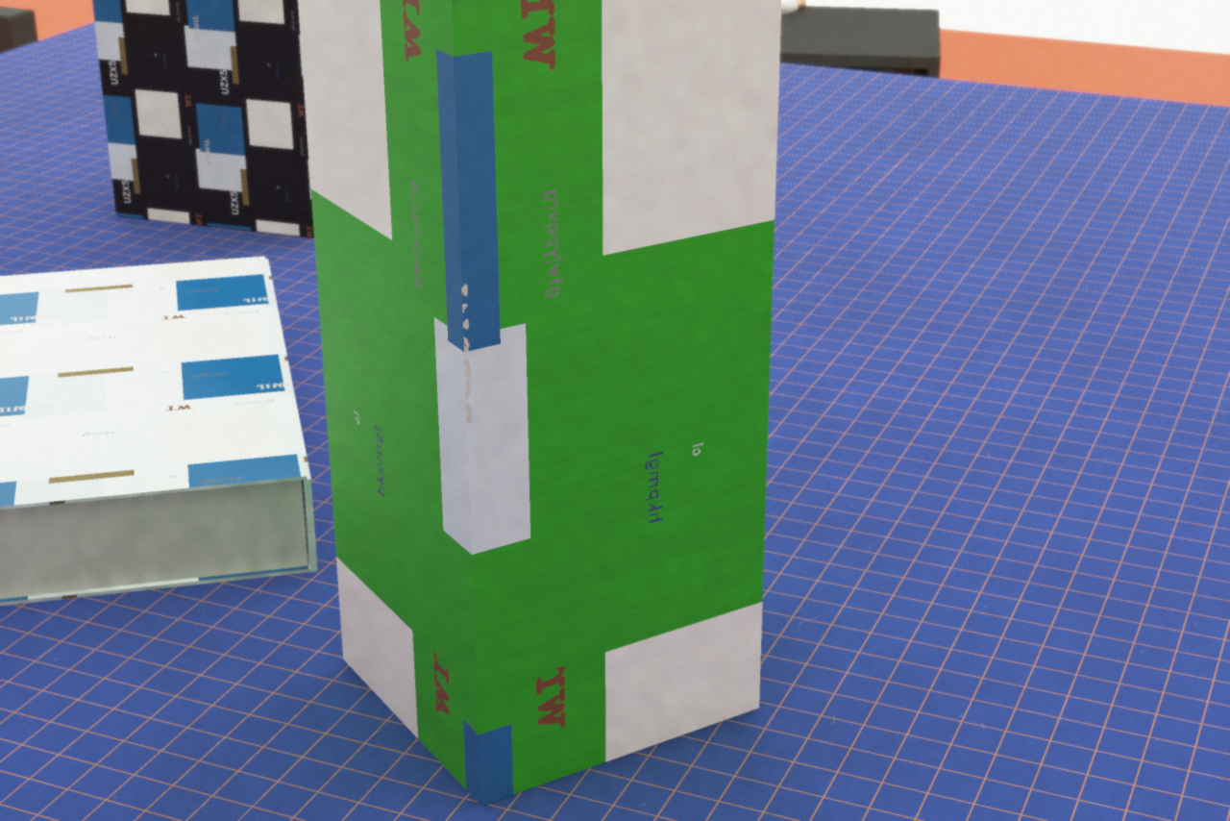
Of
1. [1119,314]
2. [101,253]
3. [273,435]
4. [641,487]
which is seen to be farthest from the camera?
[101,253]

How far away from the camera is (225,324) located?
2.060 ft

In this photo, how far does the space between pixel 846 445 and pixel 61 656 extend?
0.812 ft

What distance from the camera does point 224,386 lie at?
1.907 ft

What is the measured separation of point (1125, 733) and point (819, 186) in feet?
1.420

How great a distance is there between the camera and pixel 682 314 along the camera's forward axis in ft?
1.372

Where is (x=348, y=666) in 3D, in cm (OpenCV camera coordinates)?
(-6.7, 6.5, 49.2)

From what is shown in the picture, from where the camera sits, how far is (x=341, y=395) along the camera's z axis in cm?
45.5

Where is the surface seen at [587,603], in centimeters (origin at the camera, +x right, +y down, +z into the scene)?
(-0.6, 4.3, 43.2)

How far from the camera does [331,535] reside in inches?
21.93

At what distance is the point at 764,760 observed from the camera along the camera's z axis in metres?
0.454

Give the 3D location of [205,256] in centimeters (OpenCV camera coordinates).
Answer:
(-16.3, -6.1, 77.6)

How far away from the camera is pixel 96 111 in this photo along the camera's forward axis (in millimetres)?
973

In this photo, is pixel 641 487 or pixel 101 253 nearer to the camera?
pixel 641 487

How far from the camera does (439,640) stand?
17.17 inches

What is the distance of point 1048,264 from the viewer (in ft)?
2.506

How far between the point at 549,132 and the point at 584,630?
4.54 inches

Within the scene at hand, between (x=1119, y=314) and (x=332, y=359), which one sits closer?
(x=332, y=359)

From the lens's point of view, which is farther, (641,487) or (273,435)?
(273,435)

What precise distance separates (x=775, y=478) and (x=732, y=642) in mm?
136

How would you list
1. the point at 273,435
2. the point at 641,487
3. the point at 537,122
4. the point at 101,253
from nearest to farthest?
the point at 537,122, the point at 641,487, the point at 273,435, the point at 101,253

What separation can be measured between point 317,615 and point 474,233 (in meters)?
0.167

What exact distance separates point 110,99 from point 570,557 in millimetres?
451
